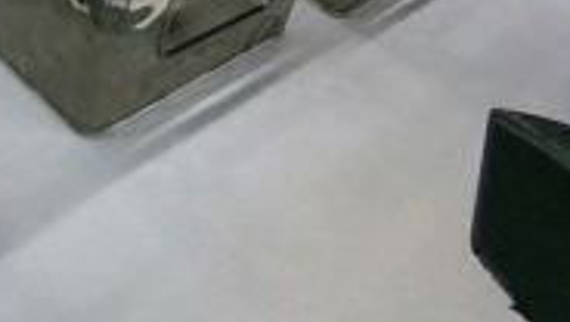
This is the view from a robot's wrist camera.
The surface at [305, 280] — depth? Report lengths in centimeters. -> 27.2 cm.
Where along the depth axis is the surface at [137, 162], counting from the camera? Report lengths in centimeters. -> 28.3 cm.
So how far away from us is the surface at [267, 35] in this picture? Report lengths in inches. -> 14.2 in.
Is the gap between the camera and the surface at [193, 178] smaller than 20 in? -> Yes.
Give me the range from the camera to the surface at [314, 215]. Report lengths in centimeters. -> 29.6 cm.
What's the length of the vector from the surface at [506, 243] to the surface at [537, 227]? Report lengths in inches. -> 0.3 in.
